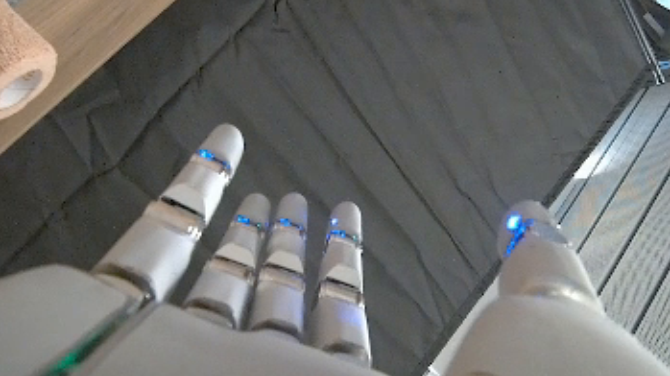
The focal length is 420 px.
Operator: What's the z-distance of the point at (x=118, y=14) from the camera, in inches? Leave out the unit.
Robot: 20.7
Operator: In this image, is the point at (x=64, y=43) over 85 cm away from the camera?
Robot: Nope
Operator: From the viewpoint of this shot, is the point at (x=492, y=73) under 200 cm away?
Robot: Yep
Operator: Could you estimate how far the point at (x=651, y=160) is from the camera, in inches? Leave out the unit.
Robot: 76.9
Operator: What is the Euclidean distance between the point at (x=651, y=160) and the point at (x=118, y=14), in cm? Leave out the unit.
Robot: 226.3
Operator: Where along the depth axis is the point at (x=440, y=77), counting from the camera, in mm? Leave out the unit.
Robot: 958
